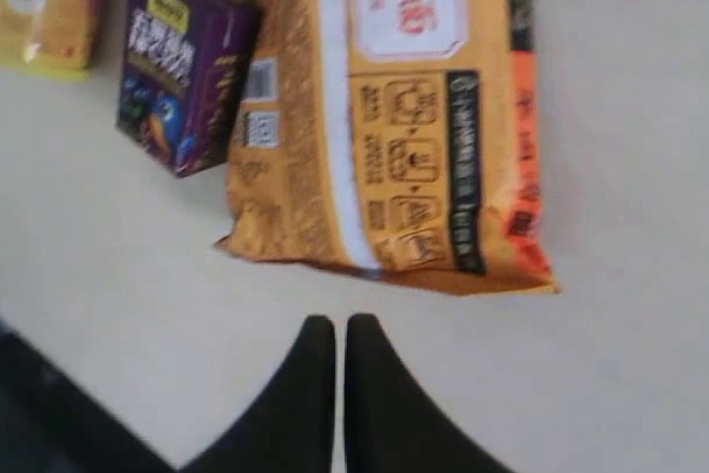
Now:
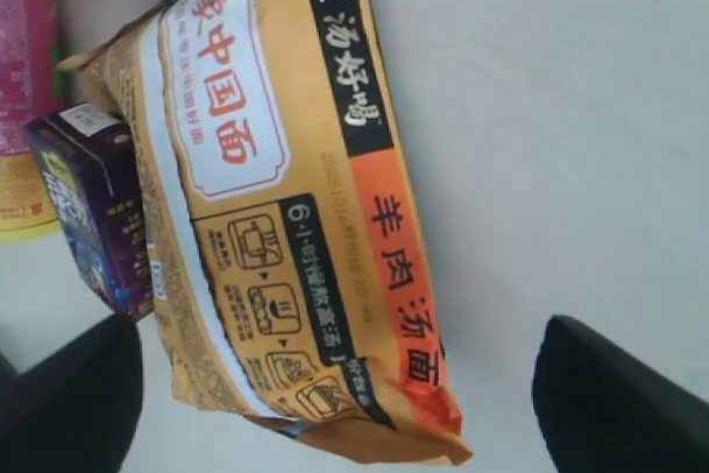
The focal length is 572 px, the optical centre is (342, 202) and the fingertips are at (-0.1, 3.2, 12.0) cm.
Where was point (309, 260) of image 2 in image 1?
[461, 124]
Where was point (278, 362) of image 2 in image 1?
[403, 205]
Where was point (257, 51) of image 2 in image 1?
out of view
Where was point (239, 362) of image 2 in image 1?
[357, 204]
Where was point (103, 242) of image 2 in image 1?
[197, 88]
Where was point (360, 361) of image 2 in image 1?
[472, 215]
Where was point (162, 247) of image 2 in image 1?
[295, 96]
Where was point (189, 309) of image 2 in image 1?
[313, 153]
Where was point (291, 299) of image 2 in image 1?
[433, 154]
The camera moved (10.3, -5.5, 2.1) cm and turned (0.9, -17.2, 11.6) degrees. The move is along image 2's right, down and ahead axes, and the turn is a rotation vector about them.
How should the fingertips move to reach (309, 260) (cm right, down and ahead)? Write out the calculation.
In image 1: (461, 124)
Lens distortion: small
With the camera's turn undone = (461, 124) rotated by (-0.9, 17.2, -11.6) degrees = (636, 81)
Disparity in x = 636 - 309 = 327 px
Pixels from centre = 636 - 342 = 294 px
Depth = (focal length * move right - pixels from centre * move ahead) / disparity = (572 * 10.3 - 294 * 2.1) / 327 = (5891.6 - 617.4) / 327 = 5274.2 / 327 = 16.1 cm
Right of the camera = (x - centre x) * depth / focal length = (309 - 342) * 16.1 / 572 = -0.9 cm
Down from the camera = (y - centre y) * depth / focal length = (260 - 202) * 16.1 / 572 = 1.6 cm
From the fingertips = (right, down, depth) - fingertips = (-0.9, 1.6, 16.1) - (-0.1, 3.2, 12.0) = (-0.8, -1.6, 4.1) cm
Would closing now pinch that exact spot? no
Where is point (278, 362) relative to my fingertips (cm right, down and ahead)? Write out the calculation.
In image 1: (403, 205)
Lens distortion: small
With the camera's turn undone = (403, 205) rotated by (-0.9, 17.2, -11.6) degrees = (587, 183)
Disparity in x = 587 - 278 = 309 px
Pixels from centre = 587 - 342 = 245 px
Depth = (focal length * move right - pixels from centre * move ahead) / disparity = (572 * 10.3 - 245 * 2.1) / 309 = (5891.6 - 514.5) / 309 = 5377.1 / 309 = 17.4 cm
Right of the camera = (x - centre x) * depth / focal length = (278 - 342) * 17.4 / 572 = -1.9 cm
Down from the camera = (y - centre y) * depth / focal length = (362 - 202) * 17.4 / 572 = 4.9 cm
From the fingertips = (right, down, depth) - fingertips = (-1.9, 4.9, 17.4) - (-0.1, 3.2, 12.0) = (-1.8, 1.7, 5.4) cm
Would closing now pinch that exact spot? no
